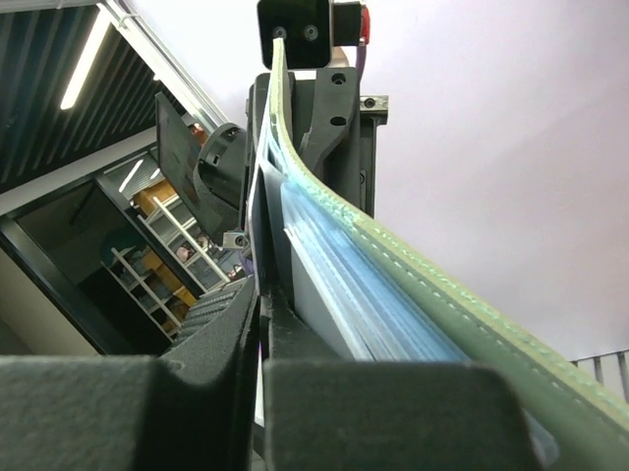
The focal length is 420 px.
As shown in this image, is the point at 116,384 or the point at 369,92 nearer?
the point at 116,384

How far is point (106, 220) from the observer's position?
4581 millimetres

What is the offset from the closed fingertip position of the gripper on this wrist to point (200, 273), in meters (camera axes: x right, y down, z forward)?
(-1.218, 0.390, 4.357)

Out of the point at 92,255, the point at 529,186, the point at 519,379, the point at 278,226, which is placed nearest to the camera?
the point at 519,379

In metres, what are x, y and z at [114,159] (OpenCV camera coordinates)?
(-2.164, -0.825, 4.395)

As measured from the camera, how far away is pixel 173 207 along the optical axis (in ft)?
14.452

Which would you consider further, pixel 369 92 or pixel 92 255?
pixel 92 255

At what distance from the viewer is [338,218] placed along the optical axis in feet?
0.305

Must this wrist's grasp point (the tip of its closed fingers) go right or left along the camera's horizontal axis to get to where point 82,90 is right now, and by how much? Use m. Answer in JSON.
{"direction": "left", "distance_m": 1.949}

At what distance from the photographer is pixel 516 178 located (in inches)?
22.08

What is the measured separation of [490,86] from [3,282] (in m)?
4.625

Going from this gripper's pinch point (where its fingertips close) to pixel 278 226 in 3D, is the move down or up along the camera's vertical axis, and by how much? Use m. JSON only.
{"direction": "up", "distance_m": 0.021}

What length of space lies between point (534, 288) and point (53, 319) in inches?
169.89

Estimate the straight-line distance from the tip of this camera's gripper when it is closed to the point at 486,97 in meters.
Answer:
0.477

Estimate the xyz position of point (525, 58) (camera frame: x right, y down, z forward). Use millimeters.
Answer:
(235, -199, 489)

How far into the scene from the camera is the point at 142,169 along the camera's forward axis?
462.1 centimetres

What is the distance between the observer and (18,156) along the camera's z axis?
343.1 centimetres

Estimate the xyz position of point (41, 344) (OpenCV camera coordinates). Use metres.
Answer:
(-2.676, 1.076, 3.926)

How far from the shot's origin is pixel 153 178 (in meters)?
4.581

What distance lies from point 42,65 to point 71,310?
216.1 centimetres

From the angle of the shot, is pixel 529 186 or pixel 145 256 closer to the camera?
pixel 529 186

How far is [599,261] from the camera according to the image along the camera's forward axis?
57.1 centimetres

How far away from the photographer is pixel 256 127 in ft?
0.665

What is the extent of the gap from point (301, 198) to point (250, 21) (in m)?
0.576

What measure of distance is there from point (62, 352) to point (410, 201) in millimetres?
4333

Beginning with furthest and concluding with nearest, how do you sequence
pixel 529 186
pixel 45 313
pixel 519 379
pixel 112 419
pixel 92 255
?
pixel 92 255 → pixel 45 313 → pixel 529 186 → pixel 519 379 → pixel 112 419

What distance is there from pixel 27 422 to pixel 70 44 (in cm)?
364.1
